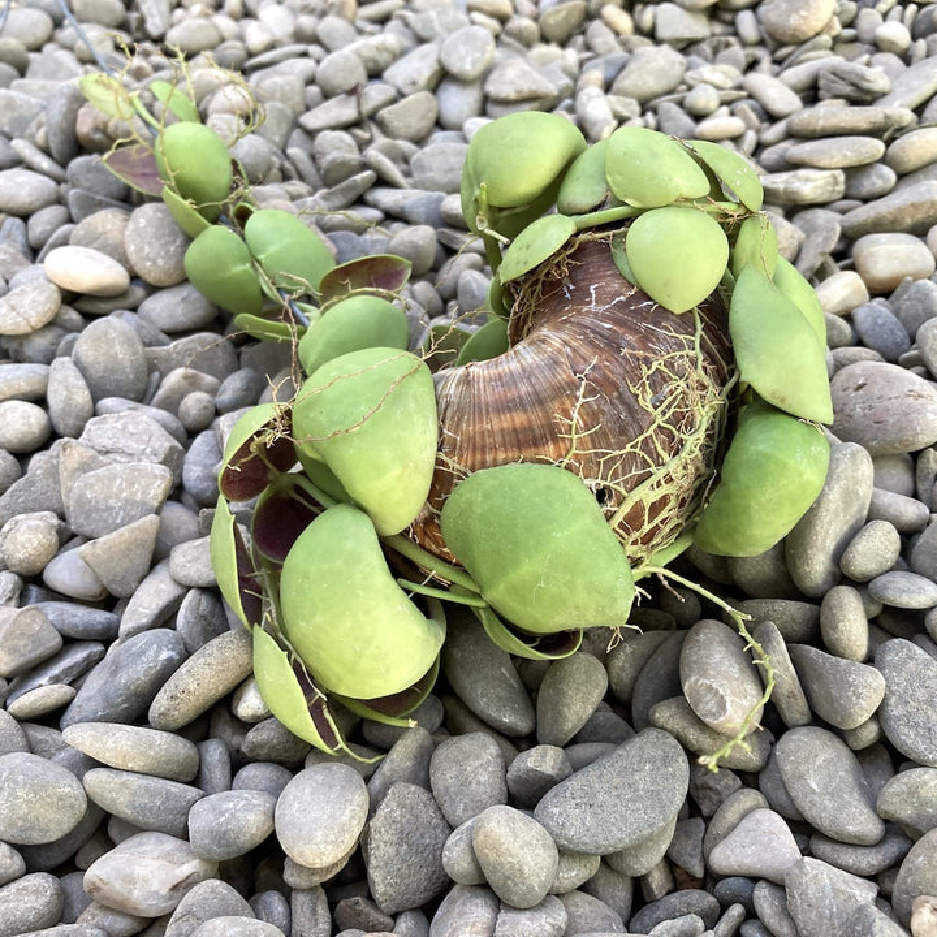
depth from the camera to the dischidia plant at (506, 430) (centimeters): 28.1
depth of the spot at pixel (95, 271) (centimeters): 39.4
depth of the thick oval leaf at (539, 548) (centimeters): 26.2
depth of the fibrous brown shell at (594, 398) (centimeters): 28.2
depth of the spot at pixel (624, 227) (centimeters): 30.2
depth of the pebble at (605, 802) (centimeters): 27.9
